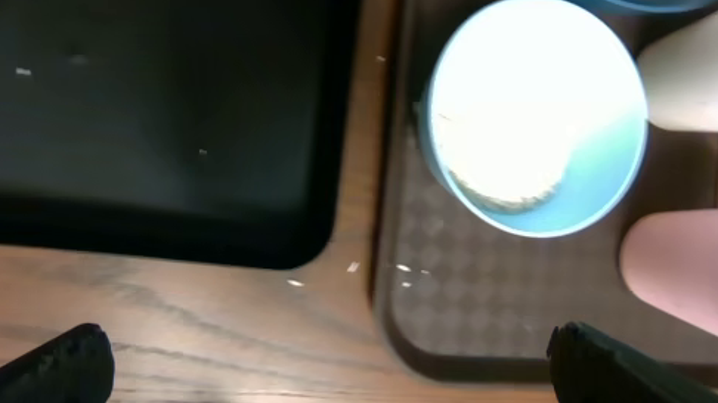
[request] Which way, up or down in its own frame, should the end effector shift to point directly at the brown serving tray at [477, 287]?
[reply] Down
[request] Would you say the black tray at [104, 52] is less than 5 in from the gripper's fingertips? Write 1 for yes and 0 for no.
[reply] 0
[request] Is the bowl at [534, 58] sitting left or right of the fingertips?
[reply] Right
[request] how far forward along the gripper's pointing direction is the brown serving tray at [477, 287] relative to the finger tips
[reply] 6.1 in
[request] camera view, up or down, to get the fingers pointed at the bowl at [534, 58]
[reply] Up
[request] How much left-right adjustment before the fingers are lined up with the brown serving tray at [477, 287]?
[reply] 3.5 in right
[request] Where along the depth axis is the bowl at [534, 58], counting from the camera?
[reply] 10.4 in
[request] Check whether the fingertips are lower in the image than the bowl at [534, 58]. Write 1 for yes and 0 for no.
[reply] 1
